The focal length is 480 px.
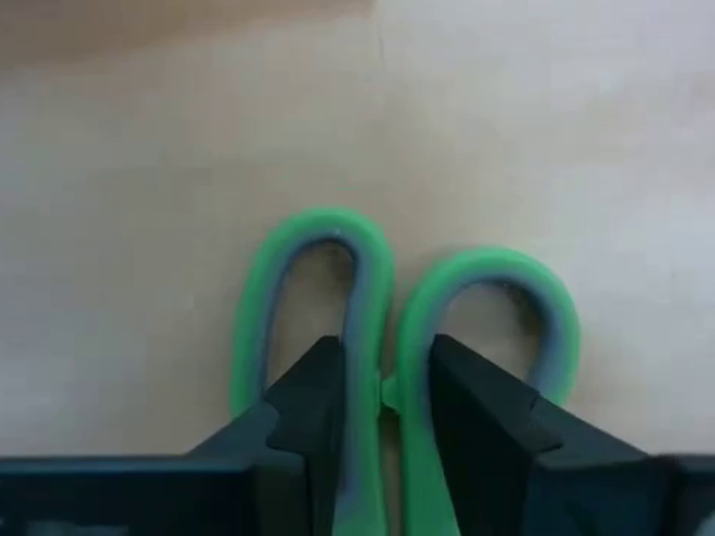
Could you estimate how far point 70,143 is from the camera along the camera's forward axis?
0.120 m

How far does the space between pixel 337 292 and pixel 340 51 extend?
0.060 metres

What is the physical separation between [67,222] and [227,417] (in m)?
0.064

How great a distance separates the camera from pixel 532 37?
0.118 m

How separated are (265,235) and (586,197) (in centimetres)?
7.7

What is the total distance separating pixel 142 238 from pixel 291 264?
0.039 m

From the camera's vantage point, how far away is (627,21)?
11.8 centimetres

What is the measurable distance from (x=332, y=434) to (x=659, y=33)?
120 millimetres

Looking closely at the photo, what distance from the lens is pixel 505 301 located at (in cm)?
11.3

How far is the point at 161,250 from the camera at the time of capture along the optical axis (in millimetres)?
118

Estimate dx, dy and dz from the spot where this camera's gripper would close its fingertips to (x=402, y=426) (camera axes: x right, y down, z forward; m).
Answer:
(0.004, 0.015, -0.002)

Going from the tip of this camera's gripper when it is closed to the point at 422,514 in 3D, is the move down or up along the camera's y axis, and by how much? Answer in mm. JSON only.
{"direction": "down", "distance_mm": 35}

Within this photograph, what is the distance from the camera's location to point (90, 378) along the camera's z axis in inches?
4.62

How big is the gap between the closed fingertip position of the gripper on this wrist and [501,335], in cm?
2.7

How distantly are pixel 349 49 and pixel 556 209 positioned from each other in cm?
6.3

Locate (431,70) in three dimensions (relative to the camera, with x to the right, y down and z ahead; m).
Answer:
(0.018, -0.048, 0.118)

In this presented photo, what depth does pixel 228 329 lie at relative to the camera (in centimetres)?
11.7

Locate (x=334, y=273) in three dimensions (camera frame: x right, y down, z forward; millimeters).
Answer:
(-6, 1, 113)

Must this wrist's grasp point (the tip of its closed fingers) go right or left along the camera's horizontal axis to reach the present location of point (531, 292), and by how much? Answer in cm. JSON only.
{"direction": "right", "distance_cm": 3.2}

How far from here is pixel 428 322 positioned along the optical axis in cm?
10.7

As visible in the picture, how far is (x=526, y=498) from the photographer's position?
6.0 centimetres

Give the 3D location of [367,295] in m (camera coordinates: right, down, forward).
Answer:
(0.002, 0.006, 0.107)
